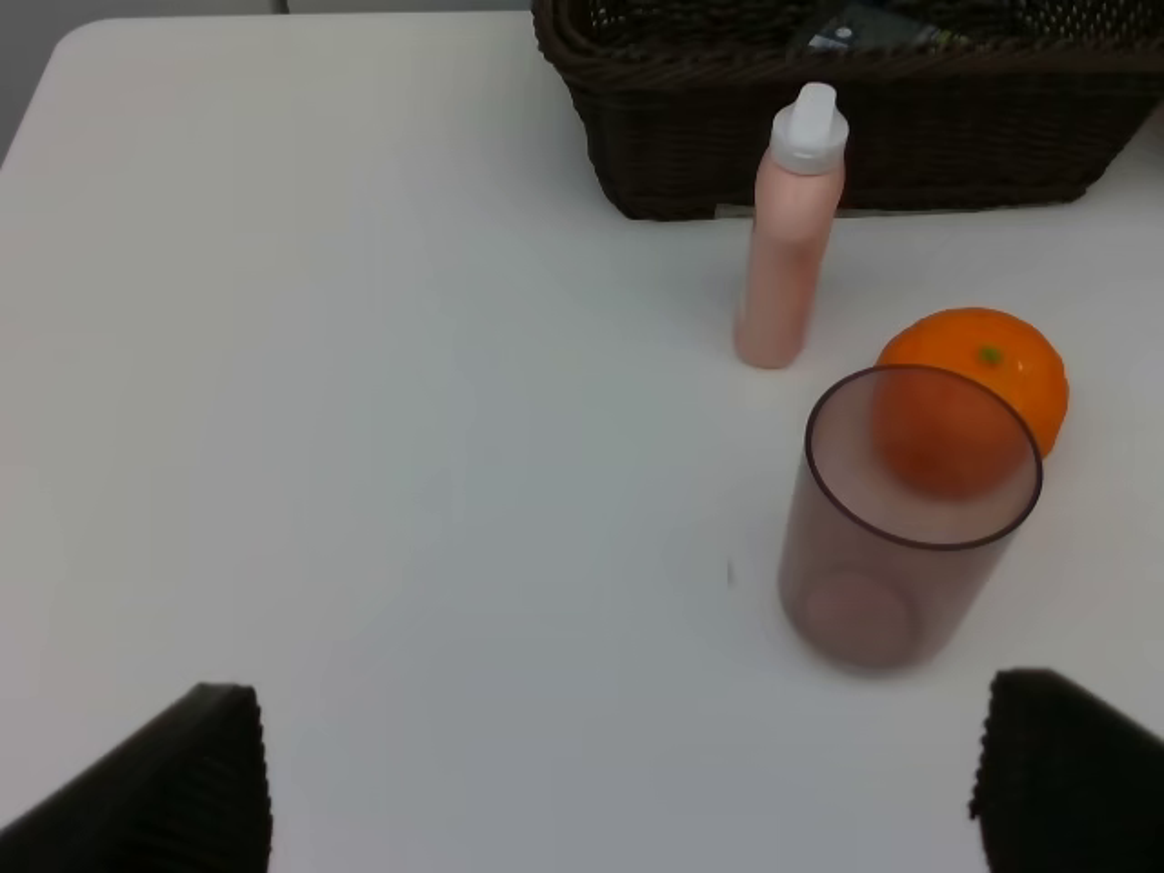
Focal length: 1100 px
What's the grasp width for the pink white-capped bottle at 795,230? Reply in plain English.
Side to side, the width of the pink white-capped bottle at 795,230 is about 3.0 cm.
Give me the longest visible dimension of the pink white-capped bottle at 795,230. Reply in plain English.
In the real world, the longest dimension of the pink white-capped bottle at 795,230 is about 12.5 cm.
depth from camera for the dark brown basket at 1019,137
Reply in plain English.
The camera is separated from the dark brown basket at 1019,137 by 49.8 cm.
